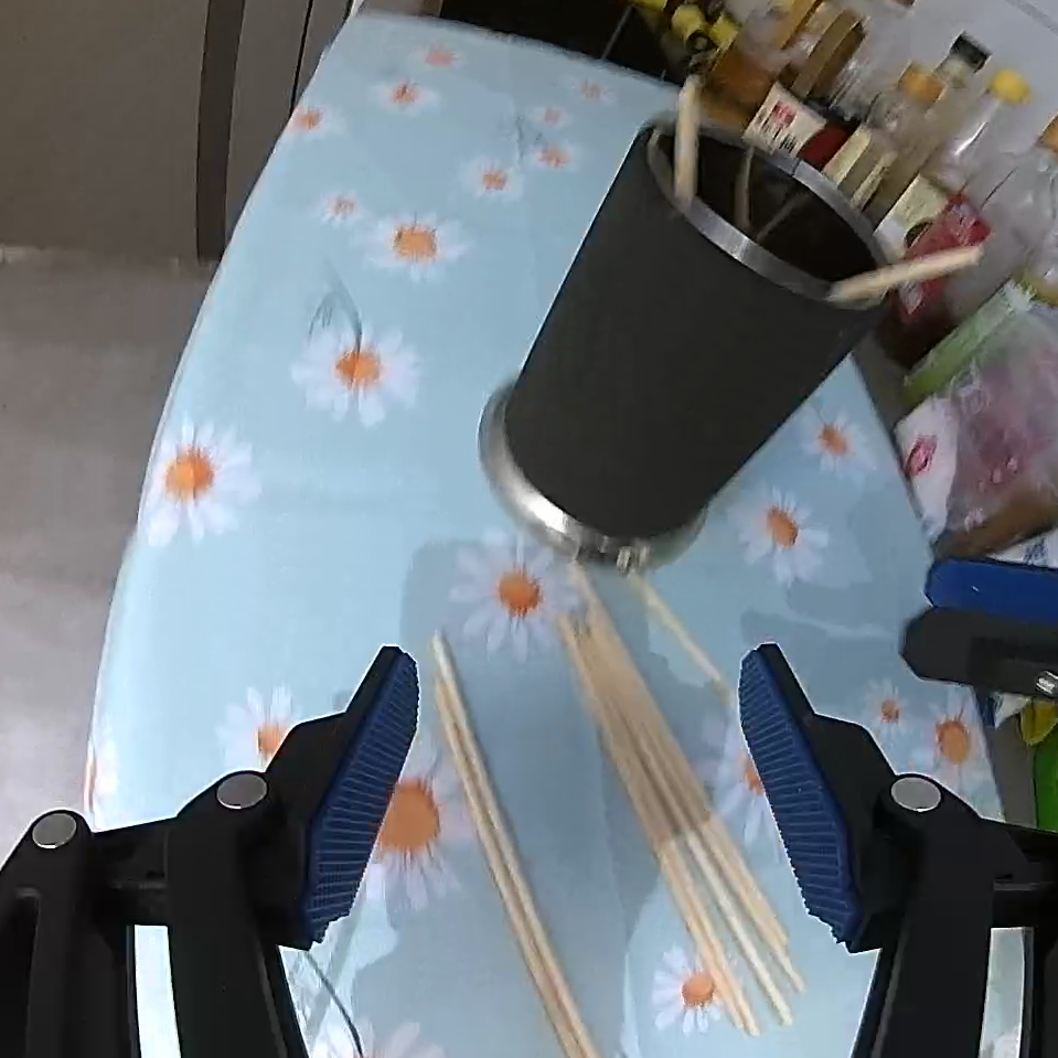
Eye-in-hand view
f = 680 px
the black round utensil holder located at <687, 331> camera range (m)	0.208
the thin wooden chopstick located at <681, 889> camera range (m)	0.234
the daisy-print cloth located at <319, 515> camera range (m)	0.265
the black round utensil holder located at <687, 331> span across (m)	0.097
